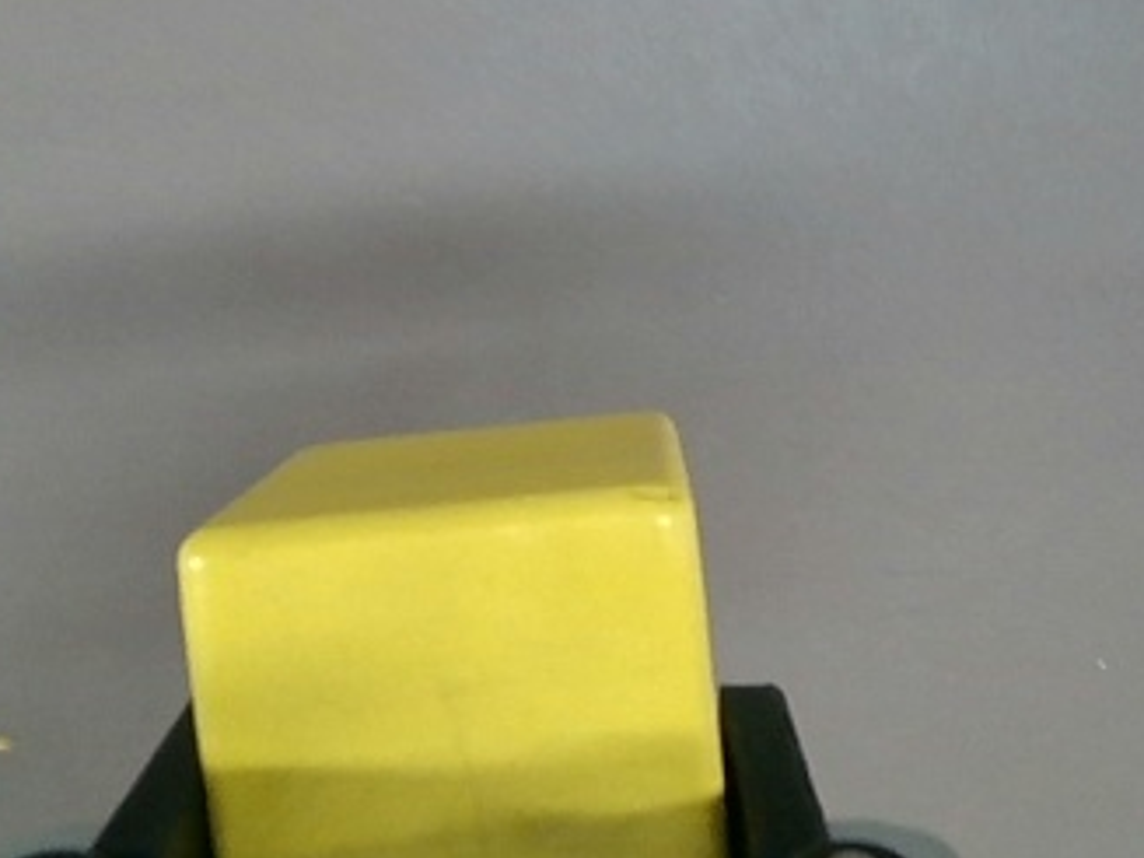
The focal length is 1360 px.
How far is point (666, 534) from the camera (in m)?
0.130
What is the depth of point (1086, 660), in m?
0.369
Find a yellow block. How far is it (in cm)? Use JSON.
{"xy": [449, 632], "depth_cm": 13.0}
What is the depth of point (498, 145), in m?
0.358
